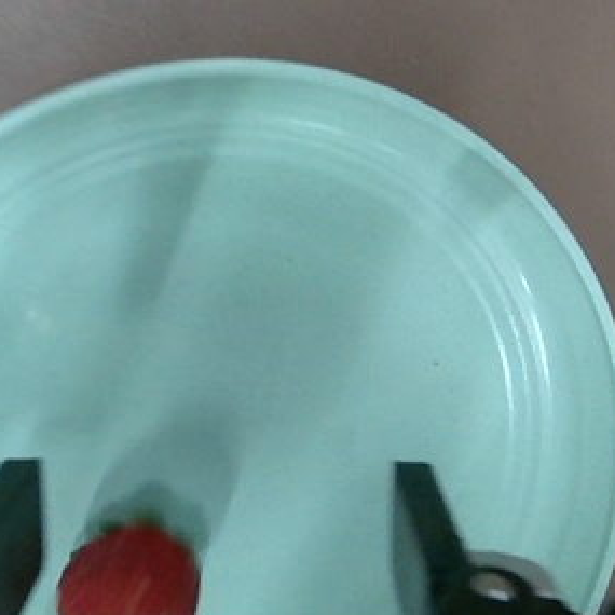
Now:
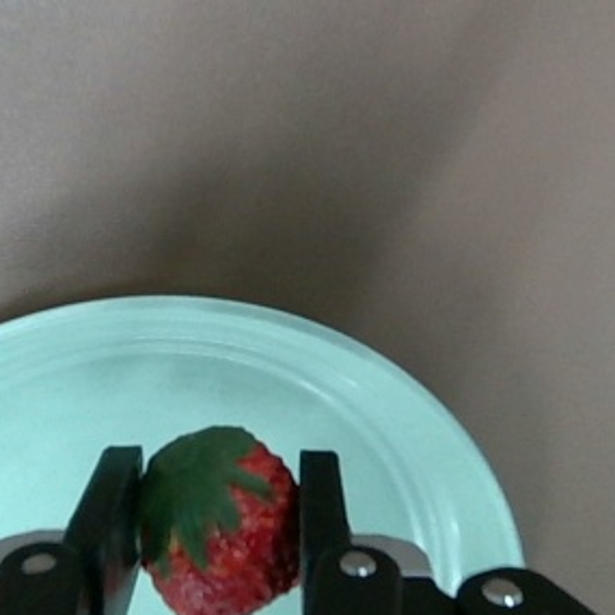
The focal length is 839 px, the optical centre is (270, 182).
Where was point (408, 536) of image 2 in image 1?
[496, 346]
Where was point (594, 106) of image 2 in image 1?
out of view
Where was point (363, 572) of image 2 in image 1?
on the gripper
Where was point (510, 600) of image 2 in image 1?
on the gripper
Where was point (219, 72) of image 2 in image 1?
out of view
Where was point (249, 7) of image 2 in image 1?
out of view
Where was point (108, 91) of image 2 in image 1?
out of view
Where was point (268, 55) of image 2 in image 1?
out of view
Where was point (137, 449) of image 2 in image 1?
on the gripper
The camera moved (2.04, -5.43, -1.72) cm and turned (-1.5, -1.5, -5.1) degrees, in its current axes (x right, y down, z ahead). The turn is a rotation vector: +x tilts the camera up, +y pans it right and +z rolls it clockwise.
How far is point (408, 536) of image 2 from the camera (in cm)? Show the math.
Same point in image 1: (496, 346)
Lens distortion: small
Without the rotation = (496, 346) rotated by (1.5, 1.5, 5.1) degrees = (504, 345)
Disparity in y = 345 - 536 = -191 px
Pixels from centre = 345 - 182 = 163 px
Depth = (focal length * move down - pixels from centre * move ahead) / disparity = (839 * (-5.43) - 163 * (-1.72)) / (-191) = (-4555.77 - (-280.36)) / (-191) = -4275.41 / (-191) = 22.4 cm
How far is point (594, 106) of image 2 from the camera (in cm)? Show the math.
Same point in image 1: out of view, so can't triangulate
Depth ~ 22.7 cm
